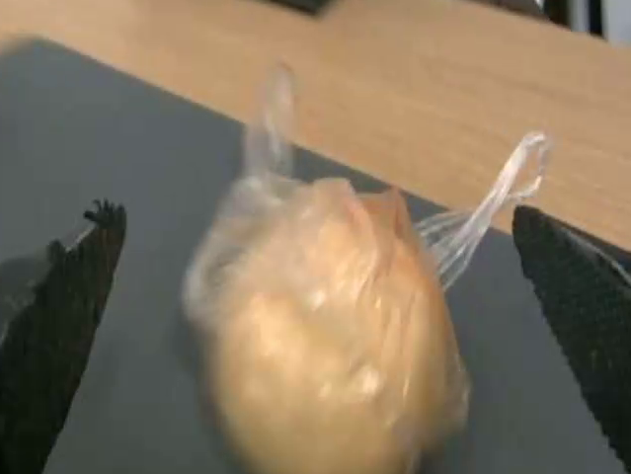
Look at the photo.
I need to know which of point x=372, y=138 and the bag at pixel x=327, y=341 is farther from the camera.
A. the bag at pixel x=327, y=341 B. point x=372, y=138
B

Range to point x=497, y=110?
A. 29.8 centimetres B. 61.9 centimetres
A

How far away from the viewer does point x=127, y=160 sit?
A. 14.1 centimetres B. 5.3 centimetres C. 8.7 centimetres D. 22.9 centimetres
D

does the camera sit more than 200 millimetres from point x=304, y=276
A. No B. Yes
A

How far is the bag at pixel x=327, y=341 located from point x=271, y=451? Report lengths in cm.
2.6 centimetres

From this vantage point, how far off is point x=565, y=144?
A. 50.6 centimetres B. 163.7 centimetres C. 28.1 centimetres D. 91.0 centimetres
C

